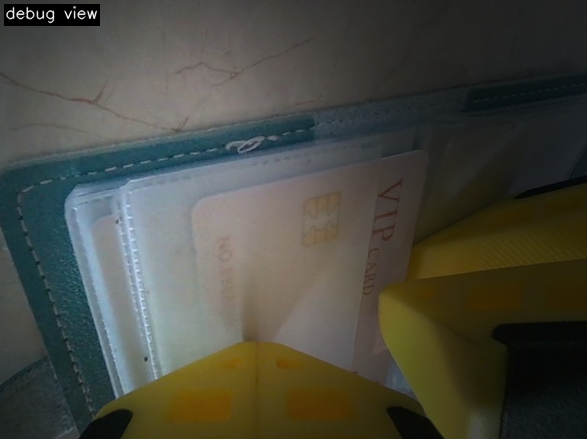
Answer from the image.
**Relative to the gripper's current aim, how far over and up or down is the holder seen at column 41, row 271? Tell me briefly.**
Adjust 39 millimeters left and 31 millimeters up.

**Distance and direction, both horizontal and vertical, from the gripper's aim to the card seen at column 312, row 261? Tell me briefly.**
Roughly 12 millimeters right and 22 millimeters up.

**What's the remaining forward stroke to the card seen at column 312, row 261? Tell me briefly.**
Close to 8 millimeters.

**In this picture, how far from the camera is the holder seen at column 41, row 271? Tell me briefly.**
72 millimeters or so.

